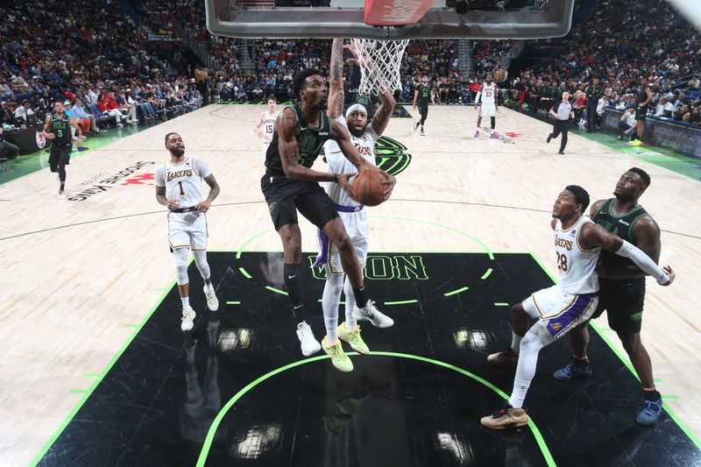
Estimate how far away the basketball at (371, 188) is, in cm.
346.5
